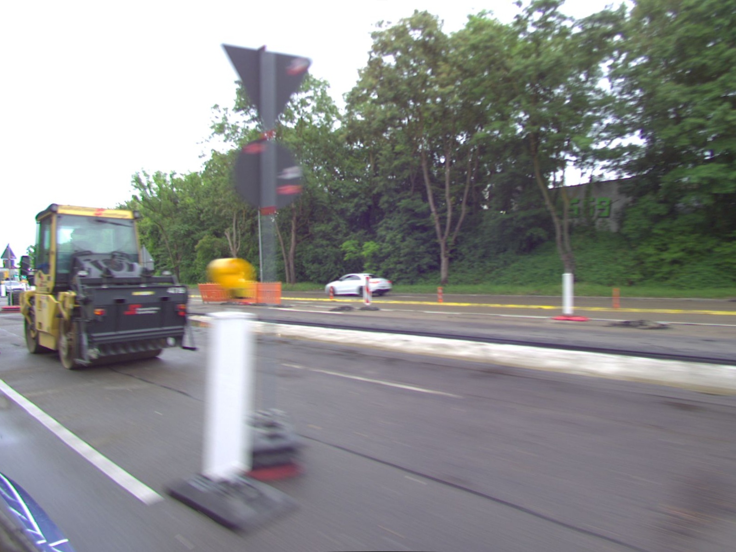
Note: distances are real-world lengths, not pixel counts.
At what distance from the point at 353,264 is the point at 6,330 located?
22762 millimetres

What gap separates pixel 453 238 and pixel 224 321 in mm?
18770

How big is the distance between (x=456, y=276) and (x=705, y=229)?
13774 millimetres

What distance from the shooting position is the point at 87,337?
24.0ft

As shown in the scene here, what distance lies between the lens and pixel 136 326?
7.75m

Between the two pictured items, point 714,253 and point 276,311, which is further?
point 714,253

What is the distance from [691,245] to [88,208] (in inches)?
878

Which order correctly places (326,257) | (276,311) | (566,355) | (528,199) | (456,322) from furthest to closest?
1. (326,257)
2. (528,199)
3. (276,311)
4. (456,322)
5. (566,355)

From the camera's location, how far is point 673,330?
989 cm

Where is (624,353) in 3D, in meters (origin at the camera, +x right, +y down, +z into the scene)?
(4.38, 1.28, 7.68)

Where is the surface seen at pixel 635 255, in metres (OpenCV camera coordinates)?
(12.89, -0.95, 21.67)

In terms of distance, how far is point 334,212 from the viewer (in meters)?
37.9

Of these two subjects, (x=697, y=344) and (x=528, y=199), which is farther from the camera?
(x=528, y=199)

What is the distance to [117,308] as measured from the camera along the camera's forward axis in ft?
24.5

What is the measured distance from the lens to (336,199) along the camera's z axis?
3629 cm

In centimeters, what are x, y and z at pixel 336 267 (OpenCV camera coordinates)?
(-243, -64, 3665)

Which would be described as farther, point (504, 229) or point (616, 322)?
point (504, 229)

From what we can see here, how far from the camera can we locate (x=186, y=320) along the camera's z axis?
8248mm

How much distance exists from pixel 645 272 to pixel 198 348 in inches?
797

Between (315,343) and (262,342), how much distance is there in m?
1.40

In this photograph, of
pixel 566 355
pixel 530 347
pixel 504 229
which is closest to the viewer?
pixel 566 355

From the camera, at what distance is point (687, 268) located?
19975mm

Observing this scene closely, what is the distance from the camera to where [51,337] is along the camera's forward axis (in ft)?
28.8
